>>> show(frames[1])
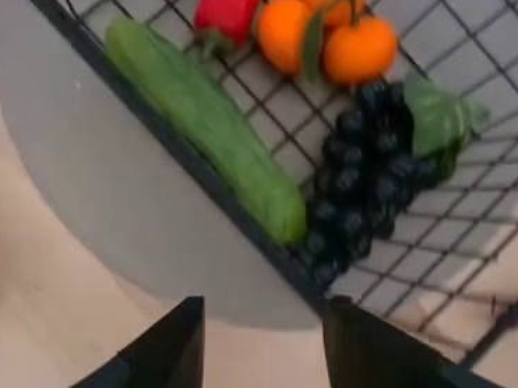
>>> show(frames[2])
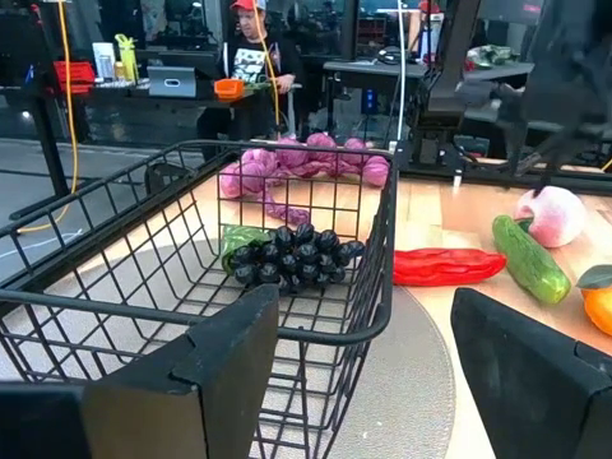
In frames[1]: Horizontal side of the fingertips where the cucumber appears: left
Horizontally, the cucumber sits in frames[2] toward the right.
